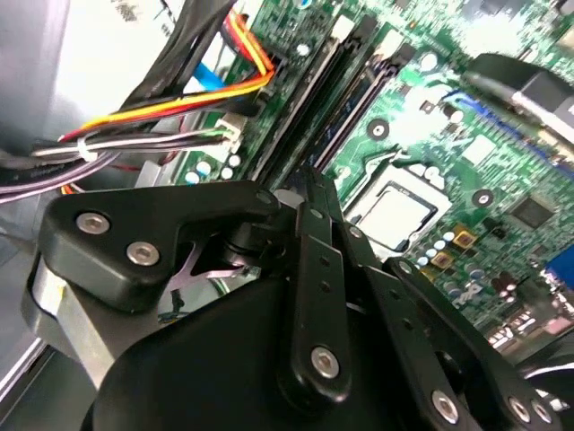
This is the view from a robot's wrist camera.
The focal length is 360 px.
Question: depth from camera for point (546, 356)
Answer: 19.0 cm

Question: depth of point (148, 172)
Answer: 21.3 cm

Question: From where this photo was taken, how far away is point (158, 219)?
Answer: 8.5 cm

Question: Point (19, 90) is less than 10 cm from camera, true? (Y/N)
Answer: N

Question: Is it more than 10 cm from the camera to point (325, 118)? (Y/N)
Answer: Y

